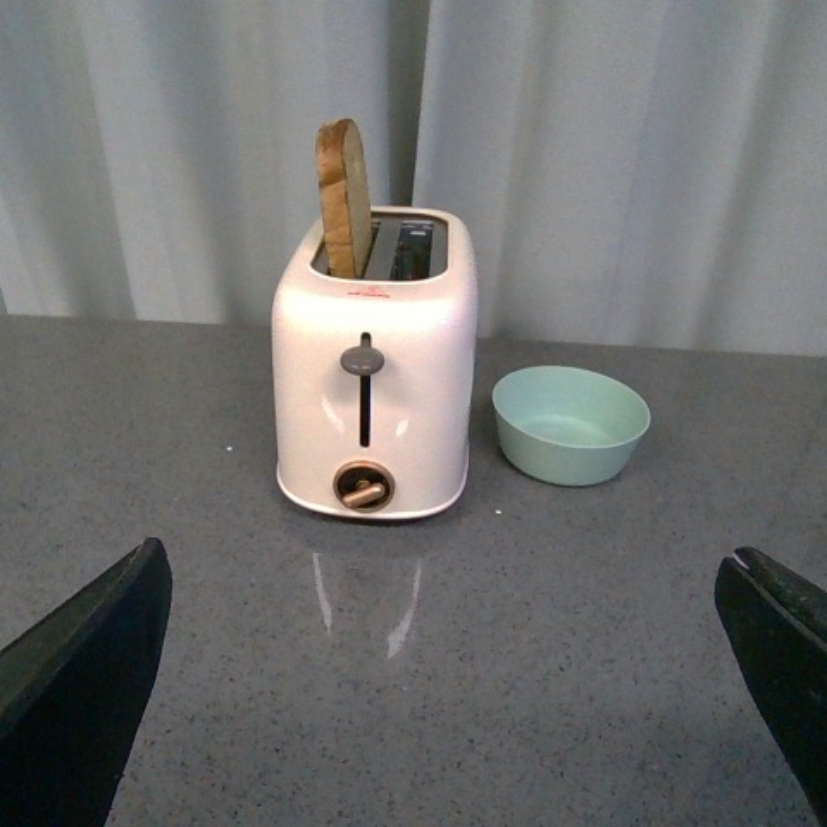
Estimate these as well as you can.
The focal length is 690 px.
Along the gripper's axis, how far is the toaster ahead of the jaws? A rough figure will do. 11in
Is the robot's tool lined up with the toaster, allowing 2in of error? Answer yes or no. no
